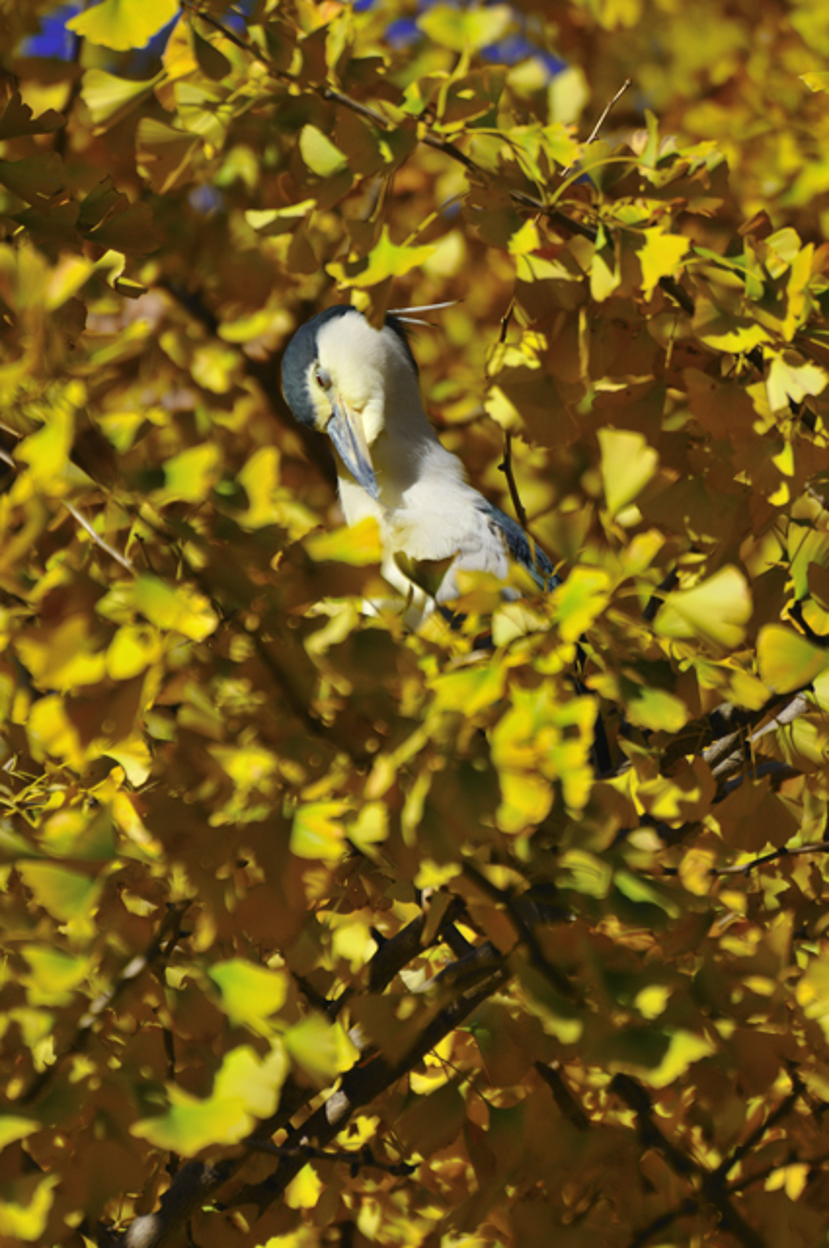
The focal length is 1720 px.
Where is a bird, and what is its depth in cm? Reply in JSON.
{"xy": [398, 461], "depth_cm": 120.5}
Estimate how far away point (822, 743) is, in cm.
67.0
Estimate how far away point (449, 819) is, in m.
0.596
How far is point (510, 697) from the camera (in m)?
0.610
